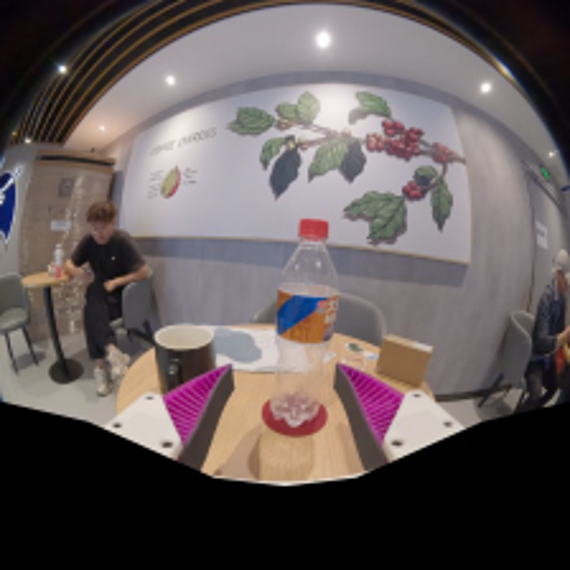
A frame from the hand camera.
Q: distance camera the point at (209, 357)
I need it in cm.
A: 28.6 centimeters
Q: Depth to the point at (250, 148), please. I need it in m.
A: 1.303 meters
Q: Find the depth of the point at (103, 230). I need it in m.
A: 1.087 meters
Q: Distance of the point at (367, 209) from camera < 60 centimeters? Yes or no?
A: no
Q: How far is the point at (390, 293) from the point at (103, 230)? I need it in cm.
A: 193.3 centimeters
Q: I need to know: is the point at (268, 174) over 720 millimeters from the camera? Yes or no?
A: yes
